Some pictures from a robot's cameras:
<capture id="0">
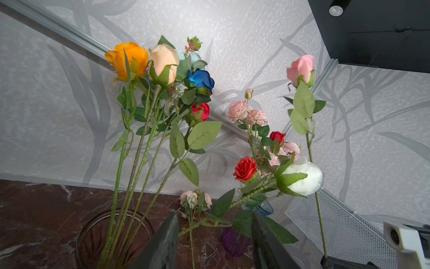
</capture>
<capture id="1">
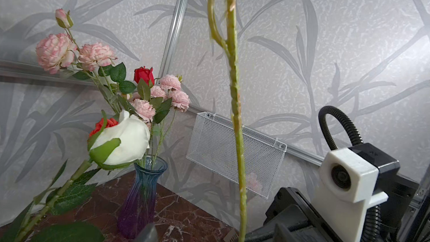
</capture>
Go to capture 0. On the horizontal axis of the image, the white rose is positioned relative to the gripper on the right.
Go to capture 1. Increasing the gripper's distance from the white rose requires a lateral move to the right.
